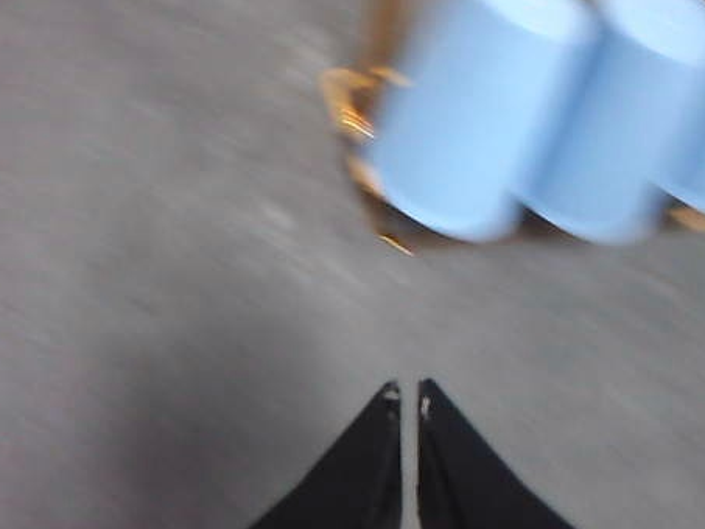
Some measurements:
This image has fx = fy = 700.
depth from camera for point column 310, row 45
A) 172.8 cm B) 46.8 cm C) 332.1 cm D) 89.9 cm
B)
What is the depth value of point column 42, row 500?
A) 6.5 cm B) 63.2 cm C) 13.9 cm D) 29.6 cm
D)
How far does point column 44, row 419 lie from the point of view of this shot?
A) 31.3 cm B) 18.7 cm
A)
Depth estimate for point column 170, row 514, please.
A) 9.9 cm B) 52.3 cm C) 17.2 cm D) 30.0 cm
D)
How far is point column 491, row 100 from me, looking through this camera?
A) 29.2 cm B) 17.2 cm
A)
When you look at this picture and think about how far things are from the camera, which would you say is nearer, point column 126, row 385 or point column 643, row 291?
A) point column 126, row 385 B) point column 643, row 291
A)
How far apart, point to point, are point column 126, row 385 and point column 44, row 419?
A) 2.0 cm B) 1.1 cm C) 5.9 cm D) 3.4 cm
D)
